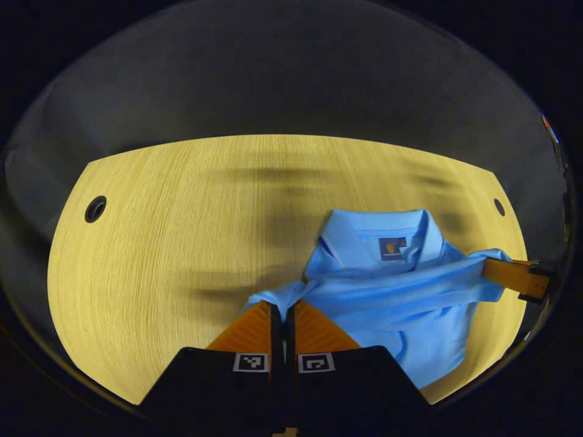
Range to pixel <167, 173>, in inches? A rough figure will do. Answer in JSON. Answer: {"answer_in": 11}
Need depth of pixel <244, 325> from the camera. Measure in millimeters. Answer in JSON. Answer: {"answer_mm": 98}
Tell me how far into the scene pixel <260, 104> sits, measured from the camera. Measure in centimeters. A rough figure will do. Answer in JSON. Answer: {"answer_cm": 25}
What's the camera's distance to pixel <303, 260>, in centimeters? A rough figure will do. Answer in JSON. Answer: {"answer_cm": 23}
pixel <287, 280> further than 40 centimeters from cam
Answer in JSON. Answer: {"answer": false}
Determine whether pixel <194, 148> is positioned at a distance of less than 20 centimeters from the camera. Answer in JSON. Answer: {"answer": false}
